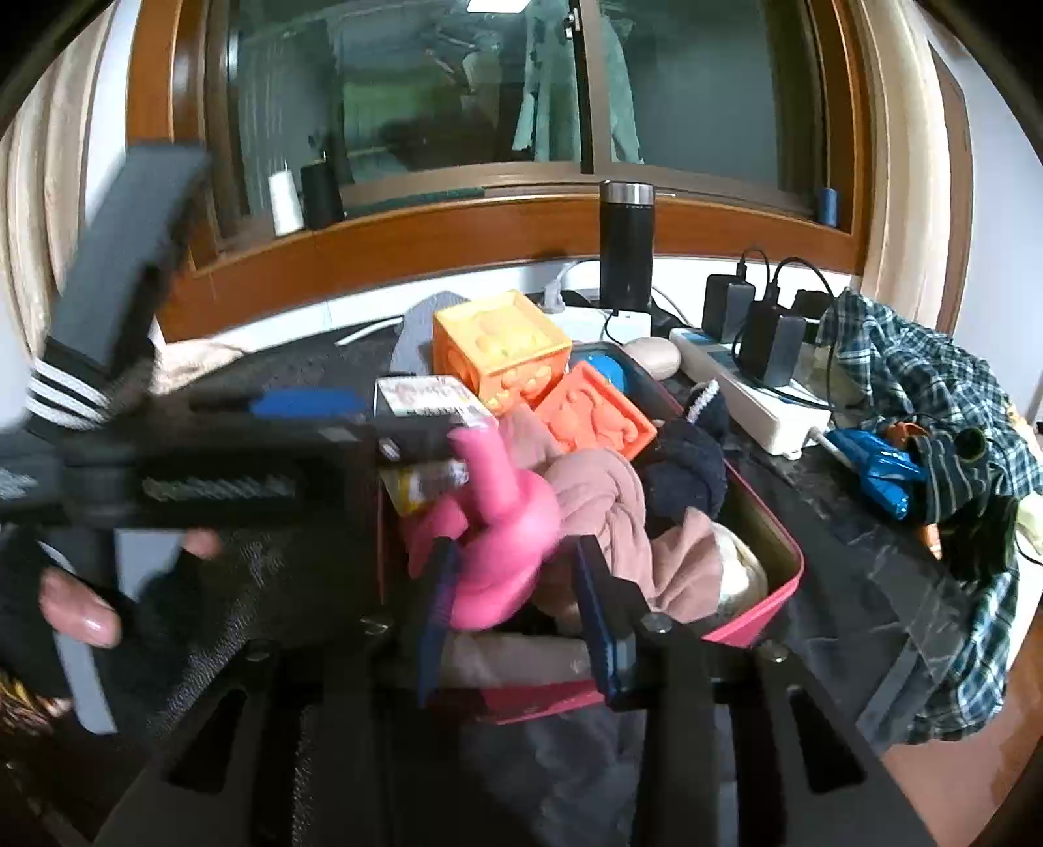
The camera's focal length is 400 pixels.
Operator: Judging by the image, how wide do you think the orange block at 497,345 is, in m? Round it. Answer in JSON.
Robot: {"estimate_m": 0.07}
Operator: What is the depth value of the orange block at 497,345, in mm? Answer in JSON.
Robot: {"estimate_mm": 193}
